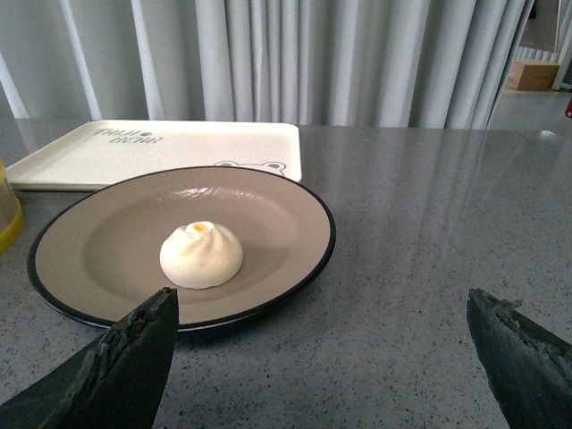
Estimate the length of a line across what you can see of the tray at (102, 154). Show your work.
True size ≈ 39.5 cm
Edge pixels: (24, 158), (298, 146)
Apparent size = √((298 − 24)² + (158 − 146)²) = 274 px
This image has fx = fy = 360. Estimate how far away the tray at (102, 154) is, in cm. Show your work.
Distance = focal length × true size / apparent size = 360 × 39.5 / 274 = 51.9 cm
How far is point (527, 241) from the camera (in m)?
0.36
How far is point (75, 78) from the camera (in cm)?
70.9
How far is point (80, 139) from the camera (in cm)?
60.8
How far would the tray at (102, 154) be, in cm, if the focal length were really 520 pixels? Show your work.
Distance = focal length × true size / apparent size = 520 × 39.5 / 274 = 75.0 cm
